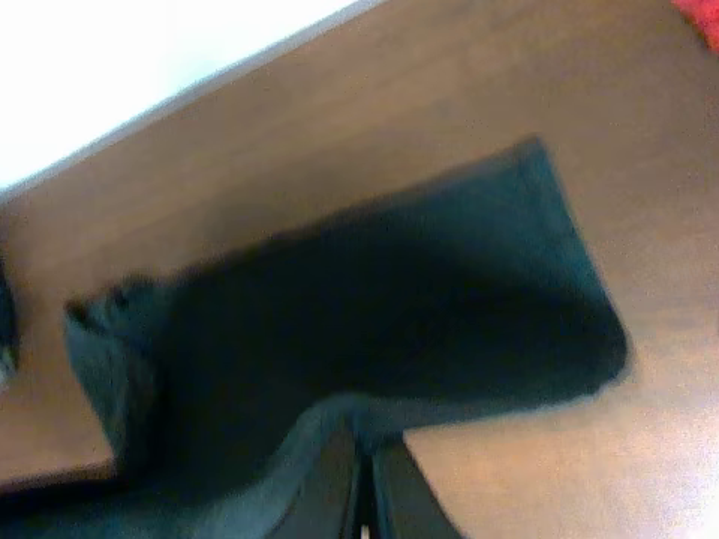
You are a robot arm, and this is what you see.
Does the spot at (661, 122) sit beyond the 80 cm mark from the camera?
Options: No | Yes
No
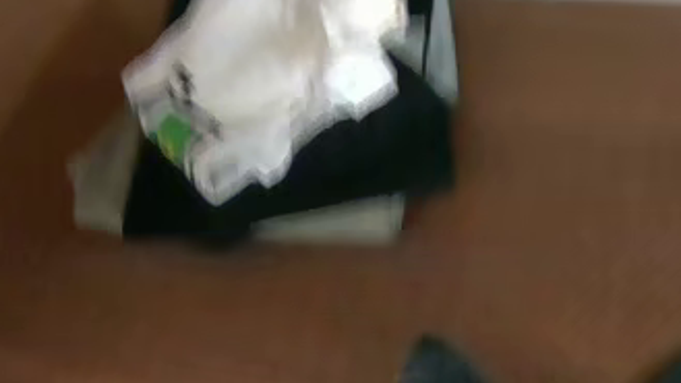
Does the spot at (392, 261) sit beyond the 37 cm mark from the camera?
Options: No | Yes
Yes
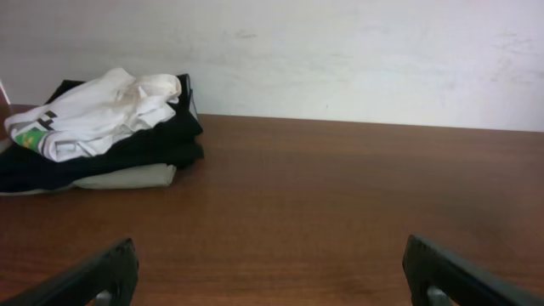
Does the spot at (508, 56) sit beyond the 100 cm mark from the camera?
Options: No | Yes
No
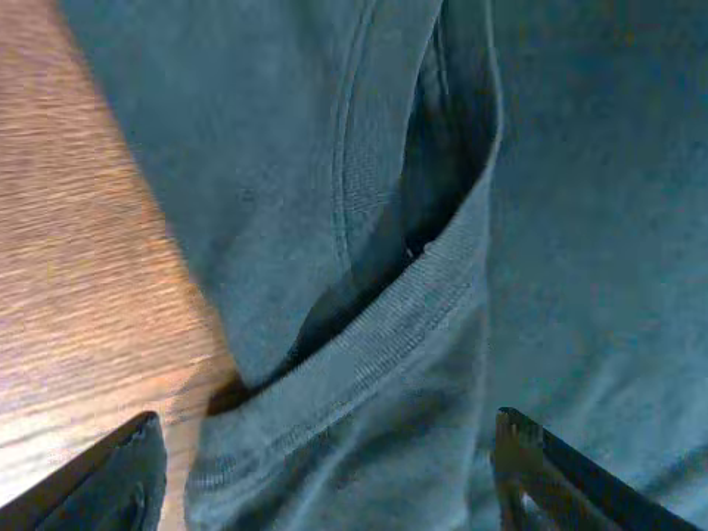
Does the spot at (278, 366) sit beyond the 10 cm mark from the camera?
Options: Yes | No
Yes
